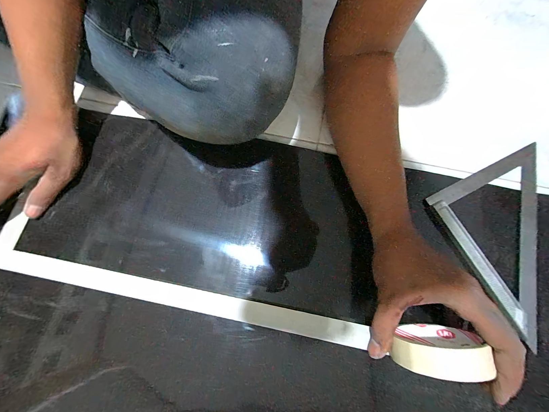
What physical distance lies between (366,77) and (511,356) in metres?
0.315

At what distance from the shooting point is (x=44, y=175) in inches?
11.86

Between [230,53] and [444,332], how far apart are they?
0.369 meters

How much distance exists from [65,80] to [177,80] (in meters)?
0.181

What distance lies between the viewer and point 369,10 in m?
0.270

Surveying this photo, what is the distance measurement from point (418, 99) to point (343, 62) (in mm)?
162

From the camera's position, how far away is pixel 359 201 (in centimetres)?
31.3

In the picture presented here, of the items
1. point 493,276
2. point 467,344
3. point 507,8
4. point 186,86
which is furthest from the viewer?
point 507,8

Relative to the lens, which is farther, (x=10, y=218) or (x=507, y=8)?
(x=507, y=8)

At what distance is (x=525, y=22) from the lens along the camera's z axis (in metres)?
0.428

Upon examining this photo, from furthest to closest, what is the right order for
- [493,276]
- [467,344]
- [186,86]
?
[493,276] > [467,344] > [186,86]

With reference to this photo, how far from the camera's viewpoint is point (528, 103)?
406 mm

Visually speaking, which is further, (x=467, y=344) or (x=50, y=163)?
(x=50, y=163)

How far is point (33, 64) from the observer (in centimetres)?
27.3

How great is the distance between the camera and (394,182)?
287mm

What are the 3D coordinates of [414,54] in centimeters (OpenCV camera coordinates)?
(24.2, -26.0, 40.5)

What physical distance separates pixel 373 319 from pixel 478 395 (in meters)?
0.106

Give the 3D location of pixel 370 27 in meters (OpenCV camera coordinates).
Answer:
(0.114, -0.210, 0.278)

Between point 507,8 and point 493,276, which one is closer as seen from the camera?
point 493,276

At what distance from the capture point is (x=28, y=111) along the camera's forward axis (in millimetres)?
291

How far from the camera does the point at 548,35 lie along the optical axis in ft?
1.419

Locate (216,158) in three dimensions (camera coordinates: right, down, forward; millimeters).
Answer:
(-83, -68, 339)

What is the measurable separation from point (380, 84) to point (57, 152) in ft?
1.378
